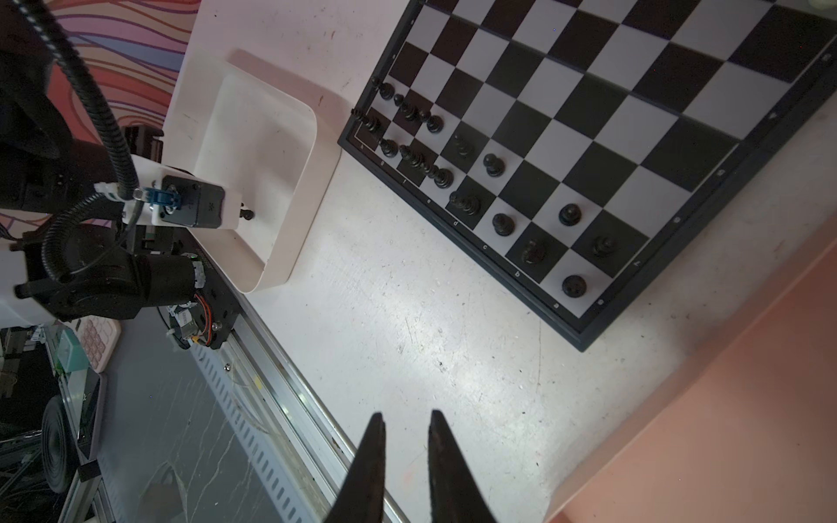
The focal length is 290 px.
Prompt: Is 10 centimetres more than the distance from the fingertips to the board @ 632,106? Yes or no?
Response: no

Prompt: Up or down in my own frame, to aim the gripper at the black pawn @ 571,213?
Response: up

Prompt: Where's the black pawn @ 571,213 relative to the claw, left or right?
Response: right

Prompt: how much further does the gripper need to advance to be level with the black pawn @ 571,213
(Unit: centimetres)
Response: approx. 10.4 centimetres

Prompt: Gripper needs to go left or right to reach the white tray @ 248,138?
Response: left

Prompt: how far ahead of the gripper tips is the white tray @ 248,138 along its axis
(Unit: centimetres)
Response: approx. 33.6 centimetres

